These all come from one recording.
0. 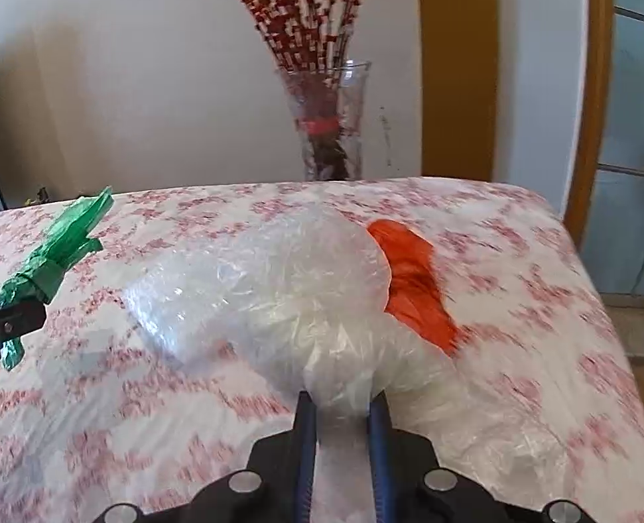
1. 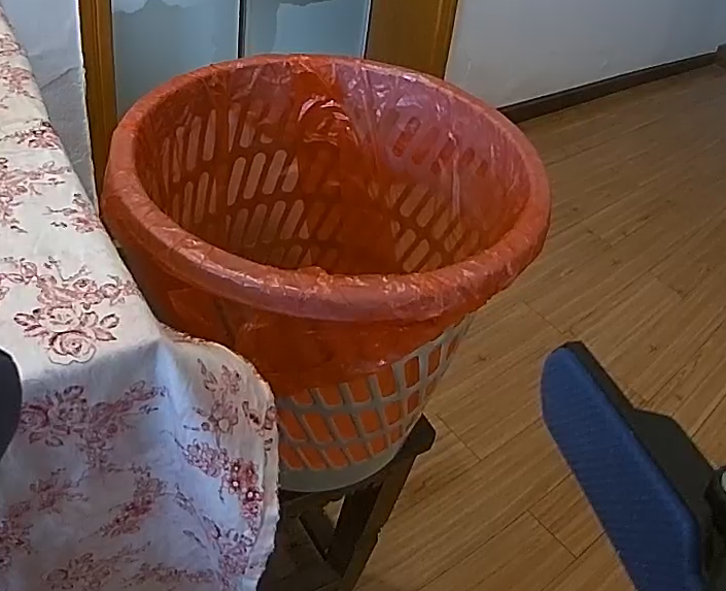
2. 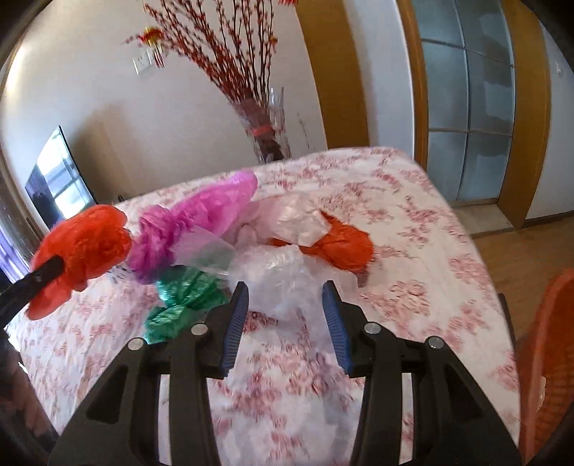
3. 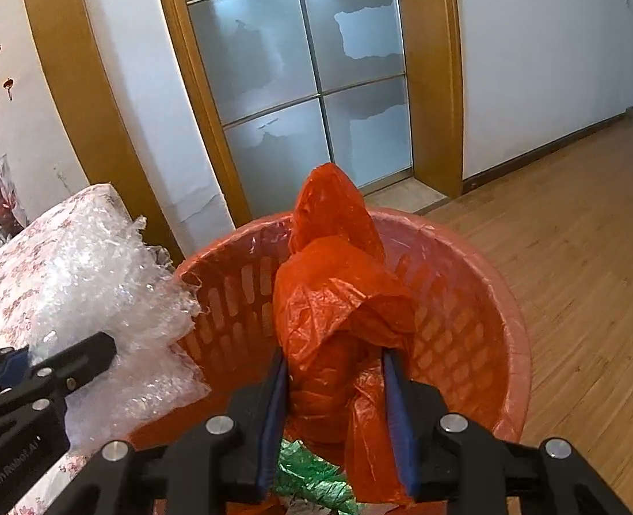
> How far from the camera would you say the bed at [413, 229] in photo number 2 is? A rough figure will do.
22 cm
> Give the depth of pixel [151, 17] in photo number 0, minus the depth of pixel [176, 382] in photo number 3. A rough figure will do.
65 cm
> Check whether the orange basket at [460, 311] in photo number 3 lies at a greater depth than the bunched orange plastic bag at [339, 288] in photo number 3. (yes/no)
yes
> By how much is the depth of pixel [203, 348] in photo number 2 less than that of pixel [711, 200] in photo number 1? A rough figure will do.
194 cm
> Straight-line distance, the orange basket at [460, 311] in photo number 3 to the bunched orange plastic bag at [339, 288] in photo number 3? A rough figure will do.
18 cm
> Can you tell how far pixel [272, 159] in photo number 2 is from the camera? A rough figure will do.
52 cm
